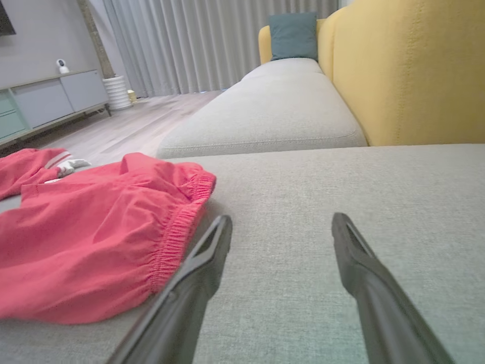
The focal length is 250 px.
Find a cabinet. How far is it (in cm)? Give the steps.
Location: (14, 106)
Edge pixels: (13, 86), (32, 135)
Size in the image = √((32 - 13)² + (135 - 86)²) = 53 px
Real size ≈ 38.0 cm
Distance = focal length × real size / size in the image = 250 × 38.0 / 53 = 179.2 cm
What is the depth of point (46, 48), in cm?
235.3
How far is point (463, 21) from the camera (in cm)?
39.8
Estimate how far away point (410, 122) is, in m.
0.51
